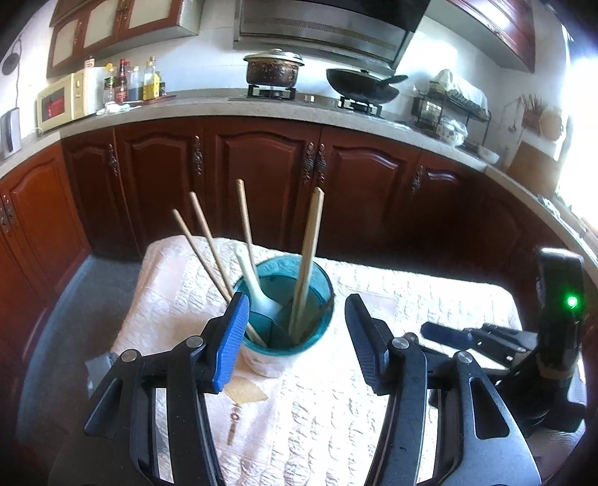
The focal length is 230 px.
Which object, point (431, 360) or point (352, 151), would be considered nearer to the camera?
point (431, 360)

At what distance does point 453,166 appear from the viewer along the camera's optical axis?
77.0 centimetres

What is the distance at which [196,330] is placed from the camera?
31.7 centimetres

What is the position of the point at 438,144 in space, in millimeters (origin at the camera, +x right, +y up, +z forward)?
(549, 384, 700)

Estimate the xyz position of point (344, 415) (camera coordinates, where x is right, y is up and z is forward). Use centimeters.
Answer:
(6.6, -23.4, 24.7)

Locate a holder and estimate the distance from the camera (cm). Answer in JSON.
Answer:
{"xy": [286, 318], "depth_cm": 28.8}

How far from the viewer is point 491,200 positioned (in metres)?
0.730

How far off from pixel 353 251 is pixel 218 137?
73.2cm

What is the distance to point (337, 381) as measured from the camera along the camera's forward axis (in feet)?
0.952

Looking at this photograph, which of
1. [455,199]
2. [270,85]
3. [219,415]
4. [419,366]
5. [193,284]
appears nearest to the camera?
[419,366]

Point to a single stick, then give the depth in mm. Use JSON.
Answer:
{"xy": [245, 221], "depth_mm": 252}

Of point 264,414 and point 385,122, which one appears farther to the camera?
point 385,122

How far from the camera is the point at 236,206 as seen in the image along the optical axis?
0.863 meters

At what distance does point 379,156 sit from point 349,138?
5.39 inches

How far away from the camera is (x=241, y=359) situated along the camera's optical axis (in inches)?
11.76

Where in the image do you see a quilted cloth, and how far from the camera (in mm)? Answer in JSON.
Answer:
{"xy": [411, 299], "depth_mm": 393}

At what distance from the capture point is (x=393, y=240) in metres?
0.990

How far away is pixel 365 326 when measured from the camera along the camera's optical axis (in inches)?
3.54

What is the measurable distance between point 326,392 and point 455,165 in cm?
96.6

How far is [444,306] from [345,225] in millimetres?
591

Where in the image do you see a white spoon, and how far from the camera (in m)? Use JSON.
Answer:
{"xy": [264, 304], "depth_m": 0.280}
